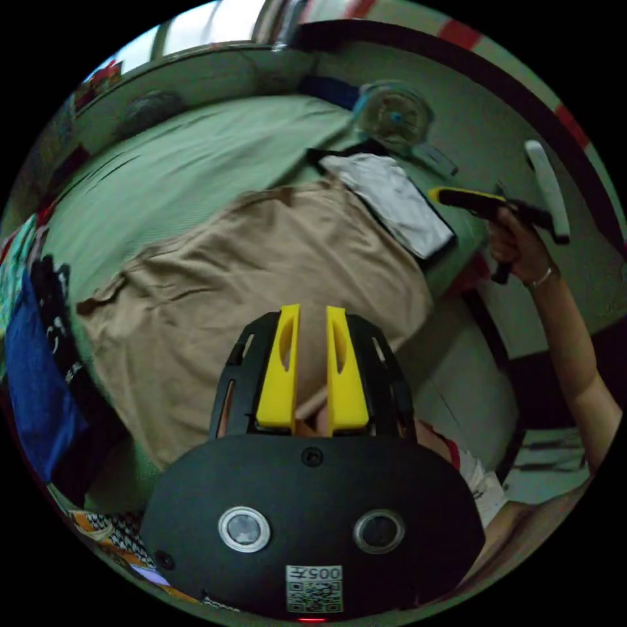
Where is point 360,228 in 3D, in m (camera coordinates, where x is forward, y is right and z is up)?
(0.350, 0.094, 0.186)

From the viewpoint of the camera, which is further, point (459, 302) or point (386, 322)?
point (459, 302)

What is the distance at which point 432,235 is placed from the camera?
39.0 centimetres

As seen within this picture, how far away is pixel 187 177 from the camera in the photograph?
1.026 ft

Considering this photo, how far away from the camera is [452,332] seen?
1.095m

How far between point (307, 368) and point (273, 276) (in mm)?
159

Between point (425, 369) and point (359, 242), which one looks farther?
point (425, 369)

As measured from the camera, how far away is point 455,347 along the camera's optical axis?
1.070m

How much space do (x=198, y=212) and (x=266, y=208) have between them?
14.6cm

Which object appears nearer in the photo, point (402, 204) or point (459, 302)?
point (402, 204)

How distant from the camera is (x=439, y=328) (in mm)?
1068

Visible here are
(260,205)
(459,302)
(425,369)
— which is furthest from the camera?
(459,302)

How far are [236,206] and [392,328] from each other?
371mm

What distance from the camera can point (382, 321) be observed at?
31.8 centimetres

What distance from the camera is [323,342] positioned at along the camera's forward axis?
0.284 metres

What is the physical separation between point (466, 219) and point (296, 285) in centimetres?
77.9

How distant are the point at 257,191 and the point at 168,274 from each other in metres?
0.226

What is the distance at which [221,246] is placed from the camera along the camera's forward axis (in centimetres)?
28.3

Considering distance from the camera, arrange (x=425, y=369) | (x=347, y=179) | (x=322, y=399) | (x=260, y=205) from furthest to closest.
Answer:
1. (x=425, y=369)
2. (x=347, y=179)
3. (x=260, y=205)
4. (x=322, y=399)

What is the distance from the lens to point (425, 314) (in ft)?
1.138

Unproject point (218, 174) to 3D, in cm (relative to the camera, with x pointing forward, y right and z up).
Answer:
(33.3, -23.8, 35.4)

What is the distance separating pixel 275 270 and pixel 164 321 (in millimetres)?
206

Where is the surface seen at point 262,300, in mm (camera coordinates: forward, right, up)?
(283, -83, 28)
